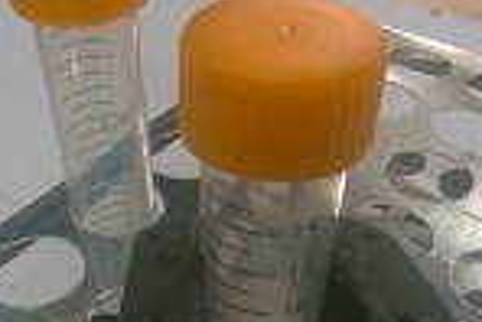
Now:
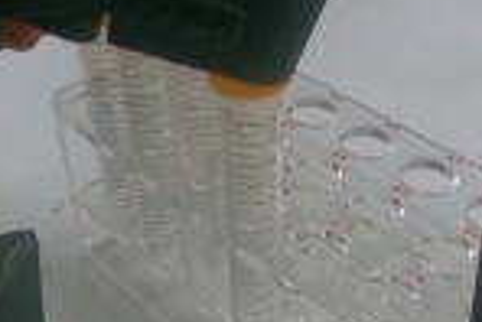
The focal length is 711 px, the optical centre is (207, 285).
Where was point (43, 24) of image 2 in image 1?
moved
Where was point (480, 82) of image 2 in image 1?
out of view
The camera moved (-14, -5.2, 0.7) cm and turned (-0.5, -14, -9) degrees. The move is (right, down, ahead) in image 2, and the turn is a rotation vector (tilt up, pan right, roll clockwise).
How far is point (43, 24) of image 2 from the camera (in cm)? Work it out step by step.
In image 1: it moved, so can't triangulate
Depth by eye ≈ 12.2 cm
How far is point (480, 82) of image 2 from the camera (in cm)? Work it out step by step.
In image 1: out of view, so can't triangulate
Depth by eye ≈ 38.1 cm
